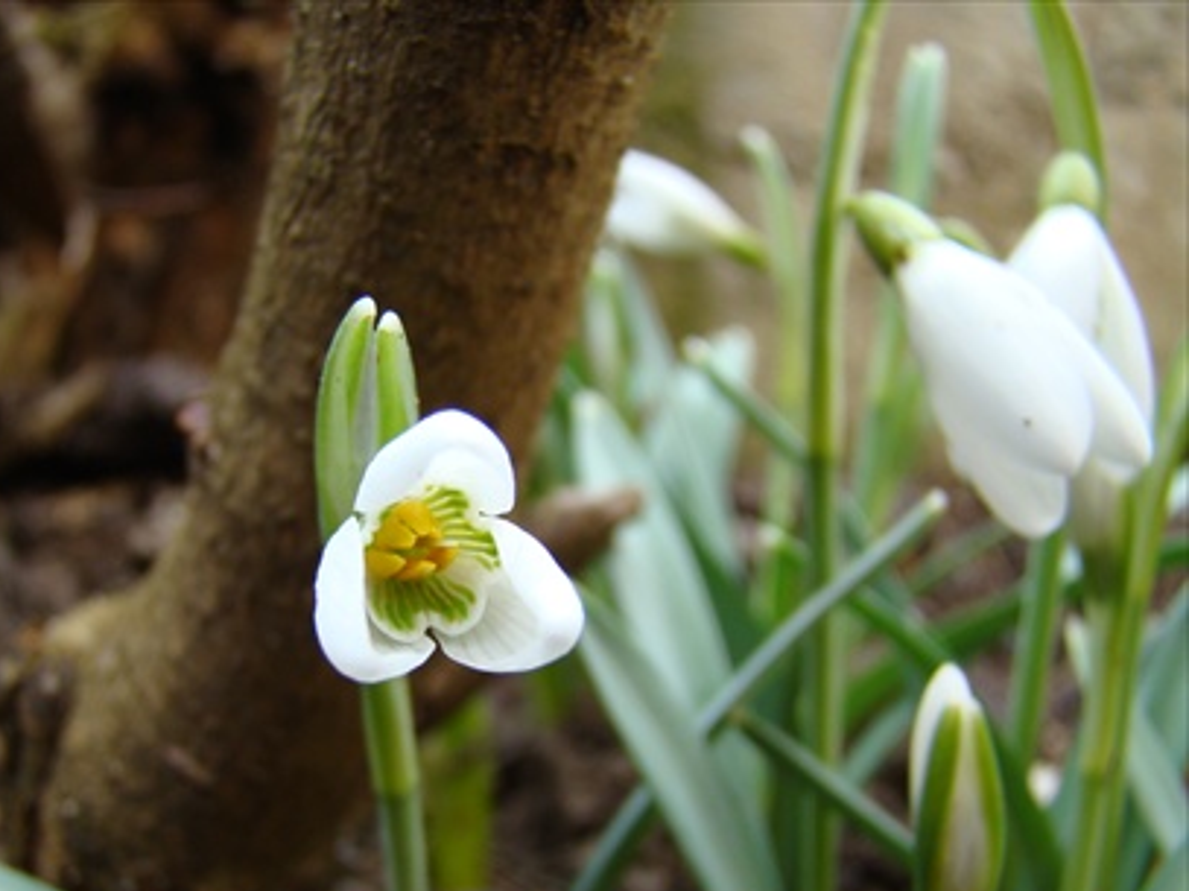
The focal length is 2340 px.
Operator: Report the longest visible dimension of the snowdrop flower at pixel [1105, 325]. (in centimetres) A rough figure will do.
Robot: Around 3 centimetres, longest side.
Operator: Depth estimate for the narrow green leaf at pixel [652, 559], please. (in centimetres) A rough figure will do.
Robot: Estimated at 27 centimetres.
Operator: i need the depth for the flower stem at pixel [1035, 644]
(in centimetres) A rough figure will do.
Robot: Approximately 22 centimetres.
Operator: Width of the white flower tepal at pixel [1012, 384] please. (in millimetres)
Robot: Somewhere near 13 millimetres.
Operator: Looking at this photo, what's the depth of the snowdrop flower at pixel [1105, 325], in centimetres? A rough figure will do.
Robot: 20 centimetres, roughly.
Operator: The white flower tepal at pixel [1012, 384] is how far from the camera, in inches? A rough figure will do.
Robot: Roughly 7 inches.
